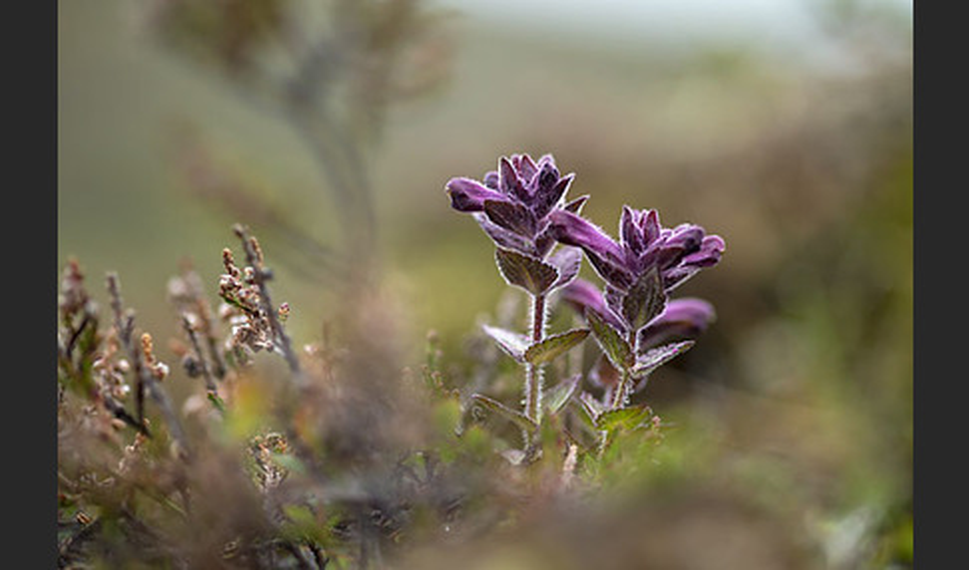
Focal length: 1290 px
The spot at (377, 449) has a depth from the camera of 314 mm.
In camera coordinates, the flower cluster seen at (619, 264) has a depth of 347 mm.
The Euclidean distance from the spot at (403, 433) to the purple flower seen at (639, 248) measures 87 mm.
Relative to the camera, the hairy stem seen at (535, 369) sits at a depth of 363 mm.
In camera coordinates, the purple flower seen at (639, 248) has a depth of 351 mm.
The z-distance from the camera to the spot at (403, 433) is 311 mm.
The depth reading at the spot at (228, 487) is 309 mm.
